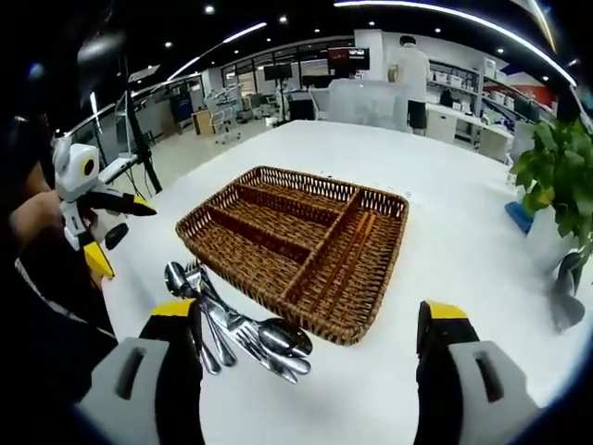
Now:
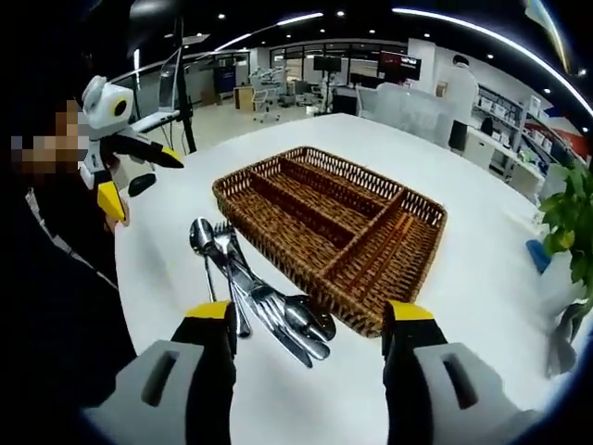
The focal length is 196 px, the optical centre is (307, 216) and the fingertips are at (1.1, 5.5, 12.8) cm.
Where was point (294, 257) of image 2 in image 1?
[255, 285]
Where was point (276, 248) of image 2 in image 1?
[239, 280]
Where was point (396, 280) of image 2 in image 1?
[364, 284]
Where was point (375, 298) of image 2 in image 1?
[345, 306]
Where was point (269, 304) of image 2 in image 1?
[245, 331]
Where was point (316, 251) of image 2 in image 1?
[280, 272]
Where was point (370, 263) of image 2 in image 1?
[335, 273]
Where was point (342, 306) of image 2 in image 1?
[310, 322]
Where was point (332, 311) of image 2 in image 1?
[303, 328]
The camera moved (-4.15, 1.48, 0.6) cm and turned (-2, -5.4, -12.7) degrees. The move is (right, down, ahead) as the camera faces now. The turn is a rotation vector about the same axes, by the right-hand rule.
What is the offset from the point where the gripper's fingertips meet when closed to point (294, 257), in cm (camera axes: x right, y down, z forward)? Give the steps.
Match in image 1: (255, 285)
Lens distortion: too large to triangulate
Depth by eye ≈ 21.3 cm
Right of the camera = (x − centre x) × depth / focal length = (294 − 307) × 21.3 / 196 = -1.4 cm
Down from the camera = (y − centre y) × depth / focal length = (257 − 216) × 21.3 / 196 = 4.5 cm
Offset = (right, down, depth) − fingertips = (-1.4, 4.5, 21.3) − (1.1, 5.5, 12.8) = (-2.5, -1.0, 8.5) cm
Between the fingers? no
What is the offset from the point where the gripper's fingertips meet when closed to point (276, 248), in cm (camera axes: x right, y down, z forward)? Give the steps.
Match in image 1: (239, 280)
Lens distortion: too large to triangulate
Depth by eye ≈ 23.3 cm
Right of the camera ≈ -3.7 cm
Down from the camera ≈ 4.0 cm
Offset = (right, down, depth) − fingertips = (-3.7, 4.0, 23.3) − (1.1, 5.5, 12.8) = (-4.8, -1.5, 10.5) cm
Between the fingers? no
